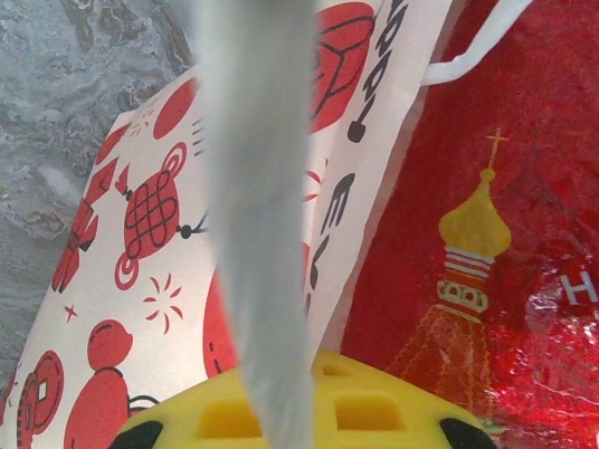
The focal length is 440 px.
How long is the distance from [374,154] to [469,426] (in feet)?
0.183

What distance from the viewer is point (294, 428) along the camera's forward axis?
6.2 cm

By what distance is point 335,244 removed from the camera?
0.310ft

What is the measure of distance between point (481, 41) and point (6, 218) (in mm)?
260

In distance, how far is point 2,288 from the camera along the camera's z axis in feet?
0.807

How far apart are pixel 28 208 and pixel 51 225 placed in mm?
16

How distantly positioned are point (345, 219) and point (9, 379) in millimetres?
248

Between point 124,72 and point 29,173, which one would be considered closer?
point 29,173

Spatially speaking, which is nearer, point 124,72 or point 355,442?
point 355,442

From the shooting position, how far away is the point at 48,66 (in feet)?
0.863

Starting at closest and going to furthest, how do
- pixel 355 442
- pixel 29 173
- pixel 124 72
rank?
pixel 355 442
pixel 29 173
pixel 124 72

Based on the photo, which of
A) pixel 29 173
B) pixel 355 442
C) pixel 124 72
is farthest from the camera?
pixel 124 72

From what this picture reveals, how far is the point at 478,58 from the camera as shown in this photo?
106 mm

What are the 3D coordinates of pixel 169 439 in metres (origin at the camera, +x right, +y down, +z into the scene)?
(-0.018, 0.029, 0.060)

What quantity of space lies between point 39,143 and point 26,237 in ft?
0.188

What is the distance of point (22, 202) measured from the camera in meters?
0.253

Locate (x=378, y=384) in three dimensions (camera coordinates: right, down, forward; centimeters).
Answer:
(1.3, 2.6, 7.4)

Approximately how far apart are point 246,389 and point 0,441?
227mm

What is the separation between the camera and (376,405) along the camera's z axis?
71 millimetres

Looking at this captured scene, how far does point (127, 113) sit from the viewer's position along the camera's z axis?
27.8 centimetres

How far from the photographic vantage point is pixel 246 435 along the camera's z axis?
0.229 feet

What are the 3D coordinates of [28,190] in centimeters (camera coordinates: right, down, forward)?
(-16.1, -2.0, 25.5)
